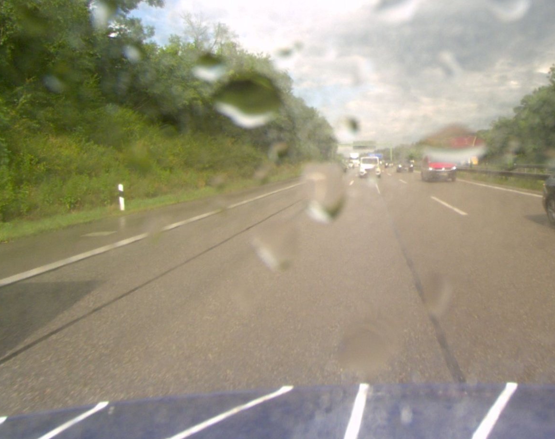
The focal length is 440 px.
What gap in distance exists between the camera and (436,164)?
93.2 feet

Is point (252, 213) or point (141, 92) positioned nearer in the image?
point (252, 213)

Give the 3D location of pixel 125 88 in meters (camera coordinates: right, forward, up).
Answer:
(-10.53, 33.22, 9.45)

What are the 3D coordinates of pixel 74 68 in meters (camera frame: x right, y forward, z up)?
(-11.80, 28.25, 9.17)

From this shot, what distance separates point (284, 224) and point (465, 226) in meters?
4.85

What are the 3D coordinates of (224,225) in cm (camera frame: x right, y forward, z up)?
(-131, 1271, -12)

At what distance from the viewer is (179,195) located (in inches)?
1030

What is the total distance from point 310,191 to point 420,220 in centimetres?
1306

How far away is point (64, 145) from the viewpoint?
911 inches

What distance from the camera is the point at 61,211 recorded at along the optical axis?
17.8 metres

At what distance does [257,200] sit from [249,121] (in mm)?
41239

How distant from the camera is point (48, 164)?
18.5 metres

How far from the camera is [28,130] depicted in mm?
22613

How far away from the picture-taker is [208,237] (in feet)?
35.5

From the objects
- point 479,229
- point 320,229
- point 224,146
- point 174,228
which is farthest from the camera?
point 224,146

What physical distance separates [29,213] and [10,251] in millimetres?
6340

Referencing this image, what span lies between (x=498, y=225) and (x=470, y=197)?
739 cm

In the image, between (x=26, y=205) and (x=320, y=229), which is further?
(x=26, y=205)

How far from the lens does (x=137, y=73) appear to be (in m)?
32.4

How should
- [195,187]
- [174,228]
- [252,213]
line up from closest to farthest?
[174,228] → [252,213] → [195,187]

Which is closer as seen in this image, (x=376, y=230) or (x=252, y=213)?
(x=376, y=230)

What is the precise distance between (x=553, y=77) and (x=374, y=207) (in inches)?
2856

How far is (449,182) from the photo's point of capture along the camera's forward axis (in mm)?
27102
